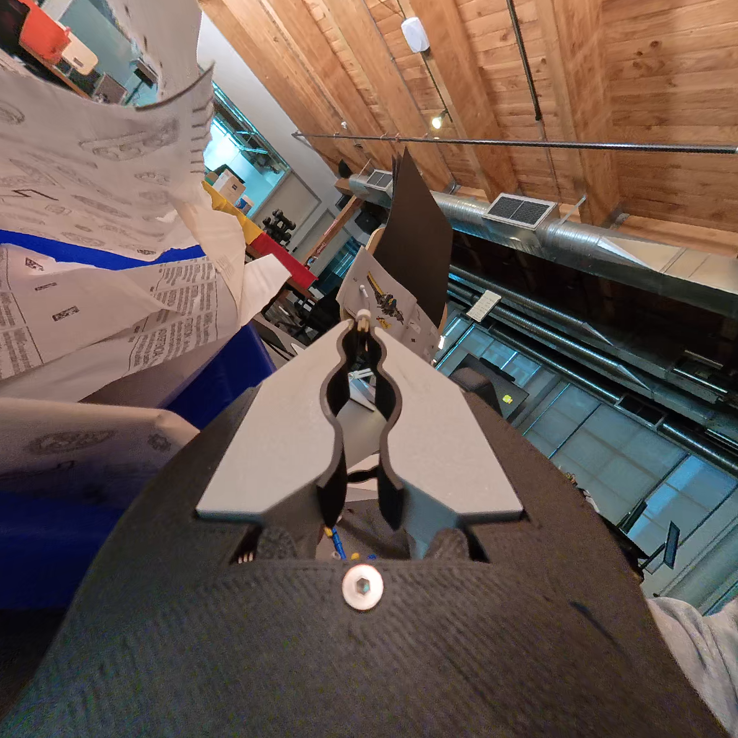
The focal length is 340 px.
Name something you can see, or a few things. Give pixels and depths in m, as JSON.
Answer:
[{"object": "instruction booklet", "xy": [384, 299], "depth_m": 0.681}, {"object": "grey sleeve", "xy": [715, 651], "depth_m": 0.304}, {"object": "bin", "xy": [223, 373], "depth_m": 0.176}]

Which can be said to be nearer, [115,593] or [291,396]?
[115,593]

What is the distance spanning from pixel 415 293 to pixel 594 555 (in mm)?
742

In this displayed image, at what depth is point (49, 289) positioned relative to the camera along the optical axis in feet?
0.62

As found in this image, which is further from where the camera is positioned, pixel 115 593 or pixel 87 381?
pixel 87 381

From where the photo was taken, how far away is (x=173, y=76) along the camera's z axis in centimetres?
8.2

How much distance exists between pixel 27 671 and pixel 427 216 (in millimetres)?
895

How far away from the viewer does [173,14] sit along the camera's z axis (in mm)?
78

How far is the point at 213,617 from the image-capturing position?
0.158ft

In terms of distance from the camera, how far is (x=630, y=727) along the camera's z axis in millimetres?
40

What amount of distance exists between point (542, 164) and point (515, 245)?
90.9 centimetres

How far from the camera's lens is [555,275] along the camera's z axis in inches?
193.07

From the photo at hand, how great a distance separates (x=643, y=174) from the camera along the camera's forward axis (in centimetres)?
294.3

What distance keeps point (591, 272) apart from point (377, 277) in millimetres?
3334

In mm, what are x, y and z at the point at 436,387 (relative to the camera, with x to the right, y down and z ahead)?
(19, 5, 97)

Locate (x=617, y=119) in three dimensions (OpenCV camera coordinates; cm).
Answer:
(203.6, -204.6, 269.0)

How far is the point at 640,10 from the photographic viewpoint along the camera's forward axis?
204.1 centimetres

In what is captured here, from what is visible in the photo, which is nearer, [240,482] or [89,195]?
[240,482]
